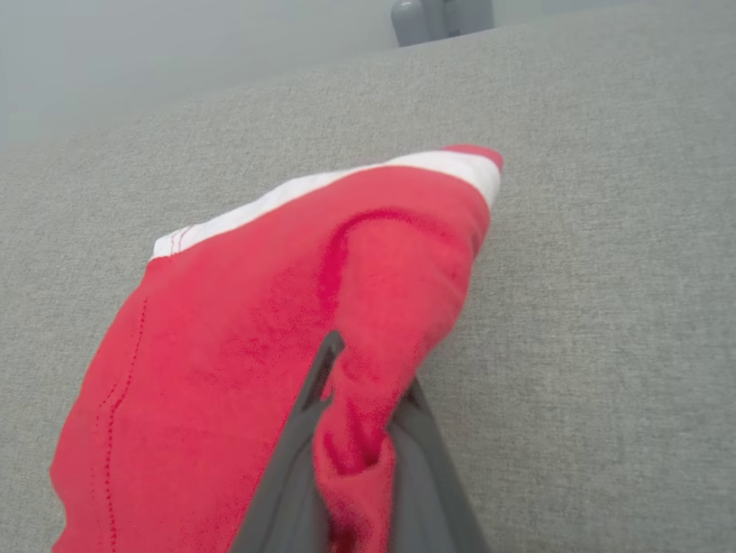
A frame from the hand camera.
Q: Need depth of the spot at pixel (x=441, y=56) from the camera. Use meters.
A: 0.278 m
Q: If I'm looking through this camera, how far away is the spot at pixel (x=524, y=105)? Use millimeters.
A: 229 mm
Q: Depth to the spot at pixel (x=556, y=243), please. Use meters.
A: 0.182 m
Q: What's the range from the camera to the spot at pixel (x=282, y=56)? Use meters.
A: 0.581 m
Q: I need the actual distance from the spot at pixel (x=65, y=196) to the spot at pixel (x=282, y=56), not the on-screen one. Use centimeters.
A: 37.0 cm
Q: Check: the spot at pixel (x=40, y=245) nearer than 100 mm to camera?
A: No
